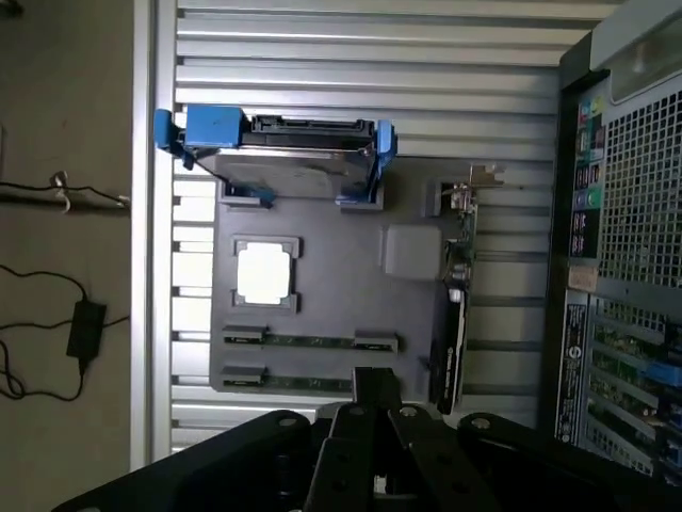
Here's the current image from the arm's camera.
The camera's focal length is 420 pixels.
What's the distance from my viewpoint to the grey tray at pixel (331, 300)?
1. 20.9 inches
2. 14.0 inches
2.

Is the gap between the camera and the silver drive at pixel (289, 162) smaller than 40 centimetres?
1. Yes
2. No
1.

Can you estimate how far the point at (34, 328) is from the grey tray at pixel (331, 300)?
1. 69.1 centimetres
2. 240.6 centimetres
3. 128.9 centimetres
3.

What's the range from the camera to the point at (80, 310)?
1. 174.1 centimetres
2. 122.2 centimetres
2.

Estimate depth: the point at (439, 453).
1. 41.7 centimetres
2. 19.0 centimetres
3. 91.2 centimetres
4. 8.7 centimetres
4.

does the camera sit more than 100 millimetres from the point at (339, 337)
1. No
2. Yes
2.

